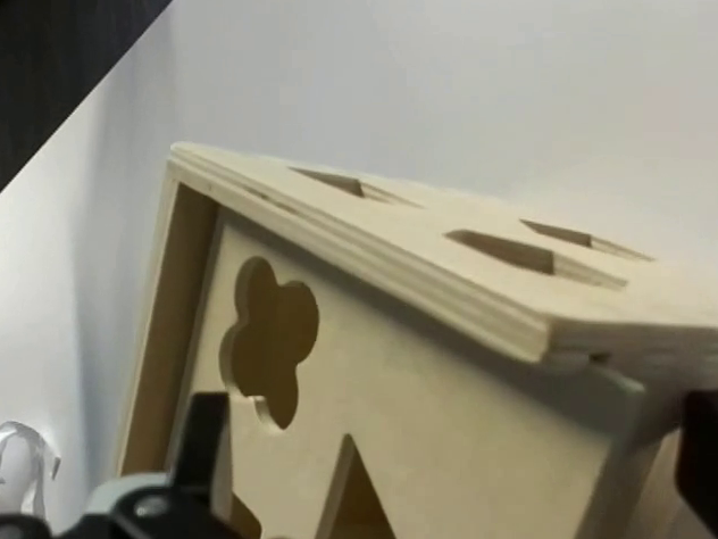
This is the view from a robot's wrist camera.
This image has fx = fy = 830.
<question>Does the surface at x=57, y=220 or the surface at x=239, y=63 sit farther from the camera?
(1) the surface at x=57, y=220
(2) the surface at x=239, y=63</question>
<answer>1</answer>
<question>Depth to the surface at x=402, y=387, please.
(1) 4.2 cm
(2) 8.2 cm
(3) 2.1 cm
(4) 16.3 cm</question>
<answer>4</answer>
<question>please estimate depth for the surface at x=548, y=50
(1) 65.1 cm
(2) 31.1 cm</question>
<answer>2</answer>
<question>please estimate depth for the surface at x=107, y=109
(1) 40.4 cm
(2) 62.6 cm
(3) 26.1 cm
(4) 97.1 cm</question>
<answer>2</answer>
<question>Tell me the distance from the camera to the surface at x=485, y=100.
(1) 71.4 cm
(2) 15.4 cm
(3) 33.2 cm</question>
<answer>3</answer>
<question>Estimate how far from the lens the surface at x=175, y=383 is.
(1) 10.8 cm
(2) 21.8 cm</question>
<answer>2</answer>
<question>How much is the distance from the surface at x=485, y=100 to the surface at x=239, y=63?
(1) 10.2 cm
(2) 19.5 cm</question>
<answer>2</answer>
